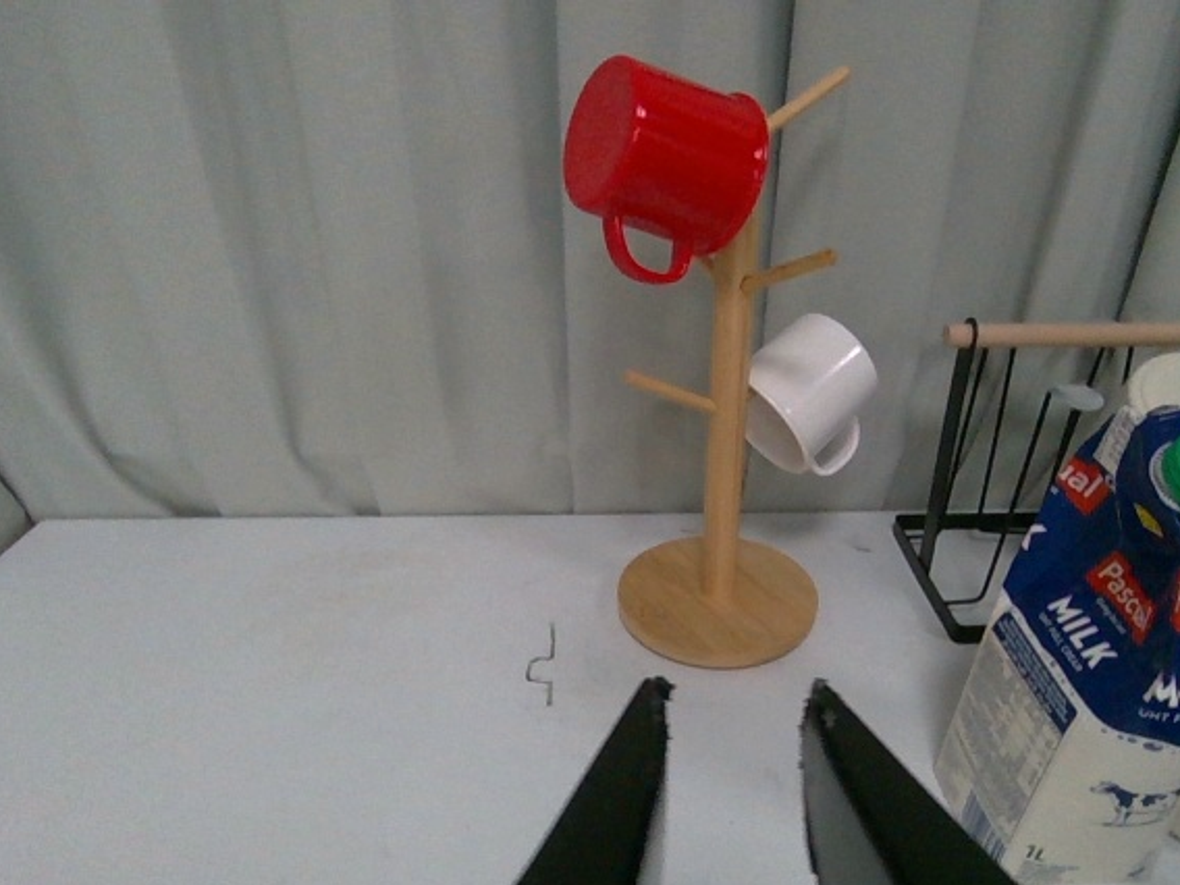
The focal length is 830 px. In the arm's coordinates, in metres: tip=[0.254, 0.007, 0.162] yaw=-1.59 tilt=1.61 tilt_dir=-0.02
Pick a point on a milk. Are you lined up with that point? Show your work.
Milk: pixel (1110, 663)
Where the gripper would land if it went straight down: below the picture
Gap right in the picture ≈ 0.164 m
Gap up in the picture ≈ 0.159 m
Picture right, in the arm's axes = (cos(yaw), sin(yaw)) = (cos(-1.59), sin(-1.59)) = (-0.019, -1.000)
Picture up, in the arm's axes = (-sin(yaw), cos(yaw)) = (1.000, -0.019)
Move = gap right × picture right + gap up × picture up = 0.164 × (-0.019, -1.000) + 0.159 × (1.000, -0.019) = (0.156, -0.167) m
Target = tip + move = (0.254, 0.007) + (0.156, -0.167) = (0.410, -0.160) m
Length of the move = √(0.156² + (-0.167)²) = 0.229 m
Lined up (within 0.02 m)? 0.229 ≥ 0.02, so no
